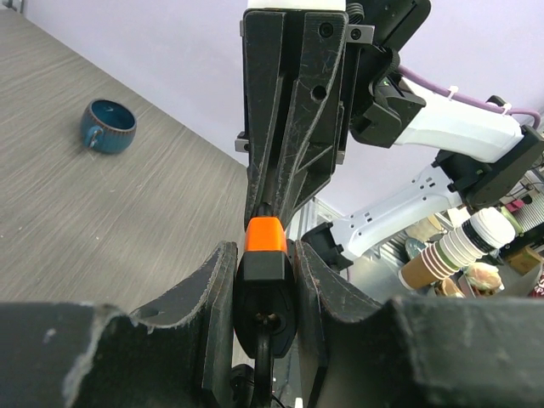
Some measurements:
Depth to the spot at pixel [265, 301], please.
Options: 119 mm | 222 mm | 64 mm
119 mm
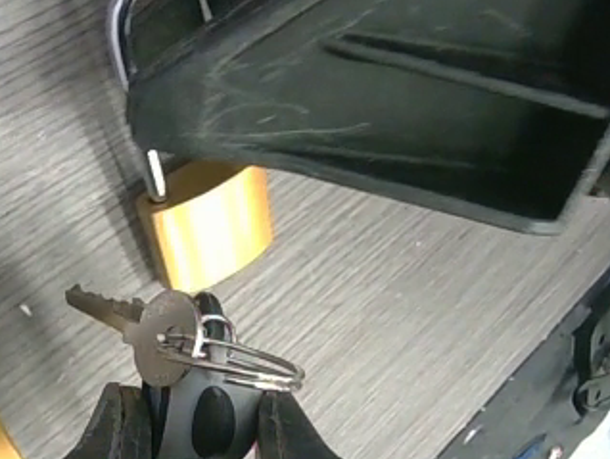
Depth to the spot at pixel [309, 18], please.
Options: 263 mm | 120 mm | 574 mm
120 mm
